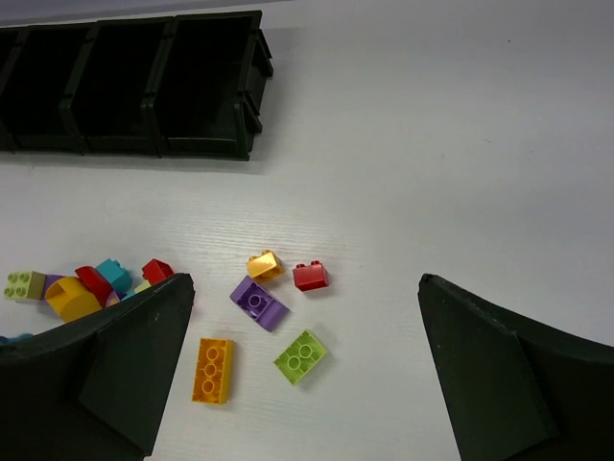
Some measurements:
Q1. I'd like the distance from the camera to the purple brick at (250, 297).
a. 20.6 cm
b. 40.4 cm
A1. b.

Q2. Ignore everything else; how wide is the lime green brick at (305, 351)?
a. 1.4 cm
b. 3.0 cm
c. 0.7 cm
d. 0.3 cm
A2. b.

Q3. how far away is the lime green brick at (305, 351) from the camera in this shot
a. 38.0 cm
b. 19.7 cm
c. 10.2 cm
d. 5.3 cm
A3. a.

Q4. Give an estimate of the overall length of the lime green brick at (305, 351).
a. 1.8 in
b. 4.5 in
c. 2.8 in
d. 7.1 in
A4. a.

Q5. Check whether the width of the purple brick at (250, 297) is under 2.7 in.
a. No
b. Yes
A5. b.

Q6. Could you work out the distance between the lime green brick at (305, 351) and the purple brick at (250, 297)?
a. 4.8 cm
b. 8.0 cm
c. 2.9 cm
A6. b.

